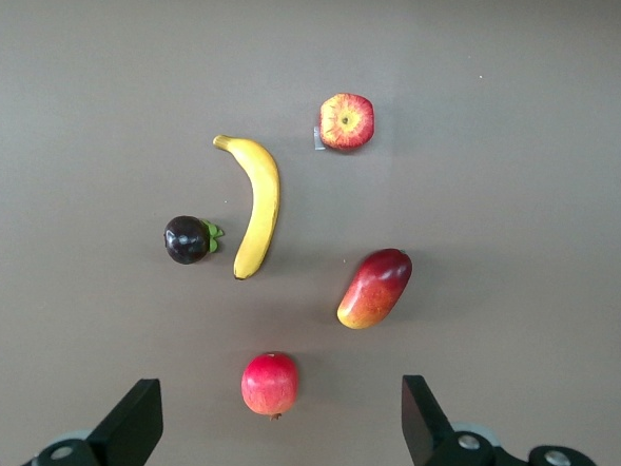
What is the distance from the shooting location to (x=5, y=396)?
0.604 meters

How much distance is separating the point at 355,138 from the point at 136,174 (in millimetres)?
299

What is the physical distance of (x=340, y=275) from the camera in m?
0.563

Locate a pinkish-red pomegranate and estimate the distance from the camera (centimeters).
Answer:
[270,382], 52.6 centimeters

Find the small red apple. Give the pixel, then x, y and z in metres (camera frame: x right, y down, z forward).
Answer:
[346,120], at (0.042, -0.131, 0.477)

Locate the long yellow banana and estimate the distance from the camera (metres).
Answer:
[256, 200], 0.522 metres

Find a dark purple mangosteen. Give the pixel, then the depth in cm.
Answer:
(188, 239), 51.1 cm

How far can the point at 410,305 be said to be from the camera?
1.855 ft

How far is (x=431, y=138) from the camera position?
1.753ft

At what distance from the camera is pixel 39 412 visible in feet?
1.988

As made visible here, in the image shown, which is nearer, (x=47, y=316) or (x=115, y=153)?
(x=115, y=153)

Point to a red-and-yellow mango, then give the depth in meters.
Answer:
(375,287), 0.509 meters

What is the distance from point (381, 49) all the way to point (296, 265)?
303 mm

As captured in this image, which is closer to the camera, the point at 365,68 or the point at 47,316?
the point at 365,68

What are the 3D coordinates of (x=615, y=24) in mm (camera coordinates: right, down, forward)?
(382, -261, 509)

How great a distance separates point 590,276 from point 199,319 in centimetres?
54.3

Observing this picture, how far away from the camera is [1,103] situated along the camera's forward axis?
543mm

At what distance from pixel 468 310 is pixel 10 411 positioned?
68.9 cm

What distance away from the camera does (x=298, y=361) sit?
582mm

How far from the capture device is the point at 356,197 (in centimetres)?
54.7

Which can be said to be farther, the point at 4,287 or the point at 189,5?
the point at 4,287

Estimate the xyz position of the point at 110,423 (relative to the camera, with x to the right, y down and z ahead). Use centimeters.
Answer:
(-5.8, 5.5, 11.7)
